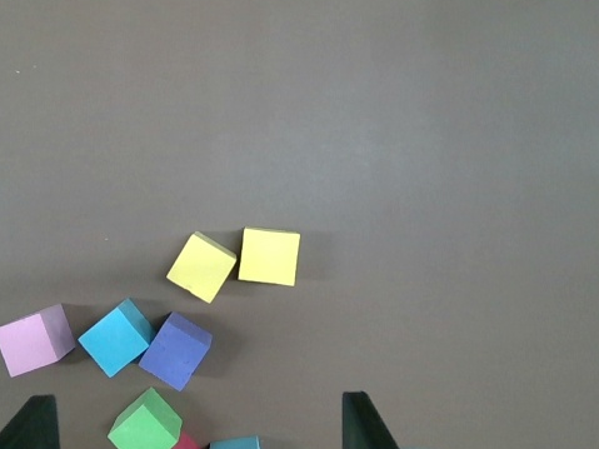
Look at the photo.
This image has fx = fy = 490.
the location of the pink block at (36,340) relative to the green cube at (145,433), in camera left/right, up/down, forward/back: 0.123 m to the left, 0.110 m up and 0.009 m back
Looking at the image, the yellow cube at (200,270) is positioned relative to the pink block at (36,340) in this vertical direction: up.
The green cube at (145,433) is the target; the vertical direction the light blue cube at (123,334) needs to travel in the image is down.
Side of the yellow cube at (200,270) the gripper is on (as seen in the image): right
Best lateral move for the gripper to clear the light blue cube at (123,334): right.
